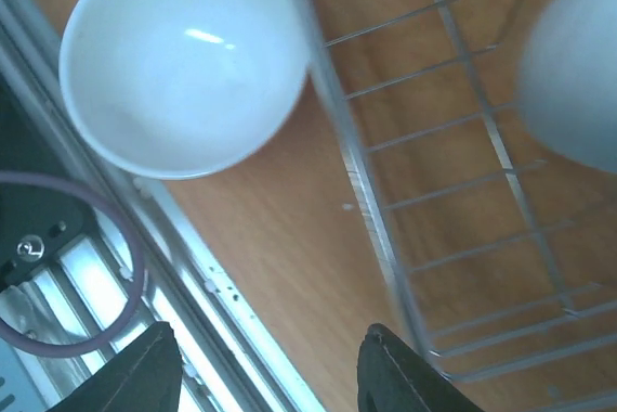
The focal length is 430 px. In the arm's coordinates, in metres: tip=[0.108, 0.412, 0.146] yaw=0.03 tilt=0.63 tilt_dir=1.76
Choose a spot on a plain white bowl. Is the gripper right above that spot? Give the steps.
Plain white bowl: at (185, 56)
Going straight down, the gripper lands at: (299, 300)
Offset right in the image: about -0.059 m
Offset up in the image: about 0.130 m
Image right, in the arm's axes = (cos(yaw), sin(yaw)) = (cos(0.03), sin(0.03)) = (1.000, 0.030)
Image up, in the arm's axes = (-sin(yaw), cos(yaw)) = (-0.030, 1.000)
Move = offset right * image right + offset up * image up = -0.059 * (1.000, 0.030) + 0.130 * (-0.030, 1.000) = (-0.063, 0.128) m
Goal = tip + move = (0.108, 0.412) + (-0.063, 0.128) = (0.045, 0.540) m
Distance to move = sqrt((-0.063)^2 + 0.128^2) = 0.143 m
Lined up (within 0.02 m)? 0.143 >= 0.02, so no
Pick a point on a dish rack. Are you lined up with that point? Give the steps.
Dish rack: at (507, 224)
Going straight down, the gripper lands at: (299, 300)
Offset right in the image: about 0.109 m
Offset up in the image: about 0.039 m
Image right, in the arm's axes = (cos(yaw), sin(yaw)) = (cos(0.03), sin(0.03)) = (1.000, 0.030)
Image up, in the arm's axes = (-sin(yaw), cos(yaw)) = (-0.030, 1.000)
Move = offset right * image right + offset up * image up = 0.109 * (1.000, 0.030) + 0.039 * (-0.030, 1.000) = (0.108, 0.042) m
Goal = tip + move = (0.108, 0.412) + (0.108, 0.042) = (0.216, 0.454) m
Distance to move = sqrt(0.108^2 + 0.042^2) = 0.116 m
Lined up (within 0.02 m)? 0.116 >= 0.02, so no
